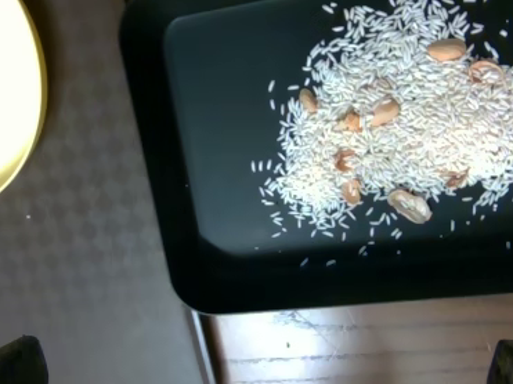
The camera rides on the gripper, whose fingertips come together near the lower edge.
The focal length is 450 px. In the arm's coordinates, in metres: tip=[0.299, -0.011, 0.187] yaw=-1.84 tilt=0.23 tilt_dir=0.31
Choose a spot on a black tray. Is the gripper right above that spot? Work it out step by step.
Black tray: at (212, 174)
Where the gripper would land: (301, 195)
Error right in the picture ≈ -0.057 m
Error up in the picture ≈ 0.011 m
Picture right, in the arm's axes = (cos(yaw), sin(yaw)) = (cos(-1.84), sin(-1.84)) = (-0.266, -0.964)
Picture up, in the arm's axes = (-sin(yaw), cos(yaw)) = (0.964, -0.266)
Move = error right × picture right + error up × picture up = -0.057 × (-0.266, -0.964) + 0.011 × (0.964, -0.266) = (0.026, 0.052) m
Target = tip + move = (0.299, -0.011) + (0.026, 0.052) = (0.325, 0.041) m
Length of the move = √(0.026² + 0.052²) = 0.058 m
Lined up (within 0.02 m)? 0.058 ≥ 0.02, so no
